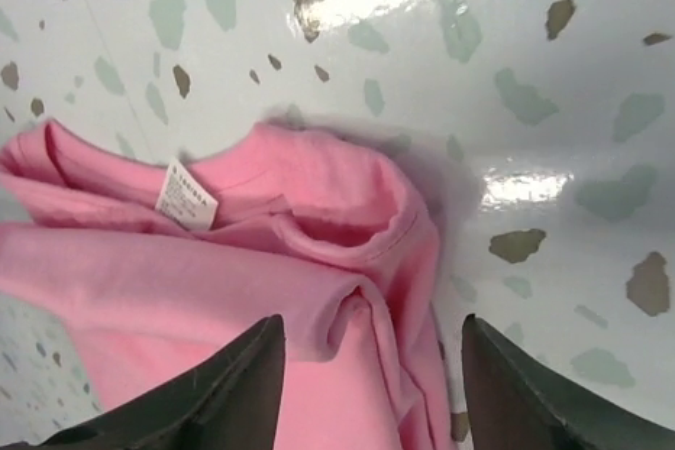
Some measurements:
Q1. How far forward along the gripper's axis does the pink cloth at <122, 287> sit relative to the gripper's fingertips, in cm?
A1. Depth-wise, along the approach, the pink cloth at <122, 287> lies in front of the fingers by 5.2 centimeters.

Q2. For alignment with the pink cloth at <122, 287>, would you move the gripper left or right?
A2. Measured against the claw, the pink cloth at <122, 287> lies left.

